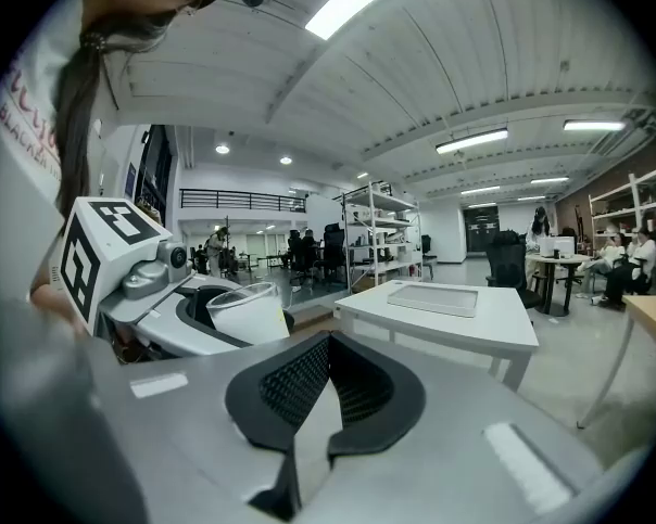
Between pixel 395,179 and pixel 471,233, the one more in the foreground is pixel 395,179.
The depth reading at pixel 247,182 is 5.8 m.
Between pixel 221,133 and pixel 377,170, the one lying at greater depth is pixel 221,133.
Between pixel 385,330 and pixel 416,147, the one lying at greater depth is pixel 416,147.
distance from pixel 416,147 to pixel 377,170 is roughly 0.9 m
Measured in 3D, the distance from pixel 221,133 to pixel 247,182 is 2.3 m.
